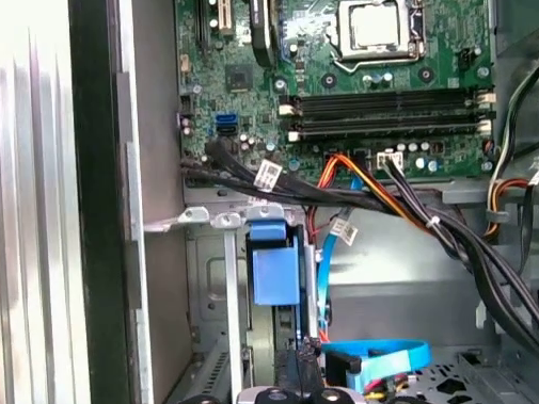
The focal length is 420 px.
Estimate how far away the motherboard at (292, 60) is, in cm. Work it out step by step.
Actual size ≈ 24.4 cm
Endpoints: (179, 60), (491, 60)
Size in the image = 491 - 179 = 312 px
Depth = focal length · actual size / size in the image = 420 · 24.4 / 312 = 32.8 cm
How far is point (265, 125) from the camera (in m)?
0.34
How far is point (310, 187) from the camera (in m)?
0.27
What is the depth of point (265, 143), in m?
0.33
